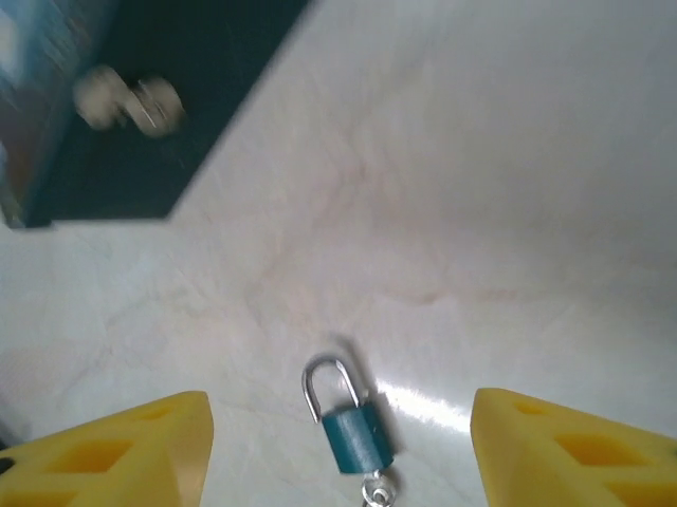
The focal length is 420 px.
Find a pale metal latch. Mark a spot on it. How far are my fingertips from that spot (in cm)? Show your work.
Where the fingertips would meet: pixel (340, 411), depth: about 9.3 cm
Pale metal latch: pixel (132, 100), depth: about 16.0 cm
Forward = object depth - fingertip depth = 16.0 - 9.3 = 6.7 cm
Right of the fingertips: about -7.9 cm
Down from the fingertips: about -9.5 cm
Distance = sqrt(forward^2 + right^2 + down^2) = sqrt(6.7^2 + (-7.9)^2 + (-9.5)^2) = 14.1 cm
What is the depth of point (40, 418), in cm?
38.7
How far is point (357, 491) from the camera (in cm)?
17.7
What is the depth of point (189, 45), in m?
0.153
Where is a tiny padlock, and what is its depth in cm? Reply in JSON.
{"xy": [357, 439], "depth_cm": 16.2}
